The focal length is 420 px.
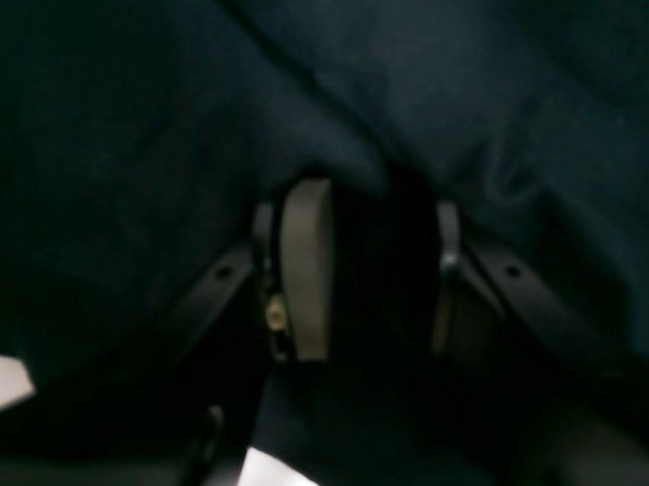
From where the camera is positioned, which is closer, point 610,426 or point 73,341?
point 610,426

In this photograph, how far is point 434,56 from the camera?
107 millimetres

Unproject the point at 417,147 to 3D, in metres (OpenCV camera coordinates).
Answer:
(0.025, -0.026, 0.112)

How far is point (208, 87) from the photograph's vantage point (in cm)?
12.4

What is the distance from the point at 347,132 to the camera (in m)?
0.11

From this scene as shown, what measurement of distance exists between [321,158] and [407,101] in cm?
2.7

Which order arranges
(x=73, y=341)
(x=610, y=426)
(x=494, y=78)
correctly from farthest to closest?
(x=73, y=341)
(x=494, y=78)
(x=610, y=426)

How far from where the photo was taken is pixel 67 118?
135 millimetres

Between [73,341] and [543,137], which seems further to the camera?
[73,341]

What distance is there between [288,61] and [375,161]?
0.04m

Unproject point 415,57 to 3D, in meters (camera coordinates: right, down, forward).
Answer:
(0.024, -0.049, 0.108)

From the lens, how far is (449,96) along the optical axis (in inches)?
4.25

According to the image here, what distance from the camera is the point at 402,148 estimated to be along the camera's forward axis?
113 mm

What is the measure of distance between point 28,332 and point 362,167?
124 mm

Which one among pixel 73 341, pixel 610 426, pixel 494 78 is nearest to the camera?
pixel 610 426

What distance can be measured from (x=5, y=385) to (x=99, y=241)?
0.07 meters

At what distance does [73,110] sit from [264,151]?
61mm

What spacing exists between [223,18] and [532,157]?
0.09 m

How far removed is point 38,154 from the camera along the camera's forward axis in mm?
138

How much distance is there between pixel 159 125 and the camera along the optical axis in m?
0.13

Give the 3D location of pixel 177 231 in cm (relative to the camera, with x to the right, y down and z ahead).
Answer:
(-4.5, -0.4, 13.6)

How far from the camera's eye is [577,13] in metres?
0.10
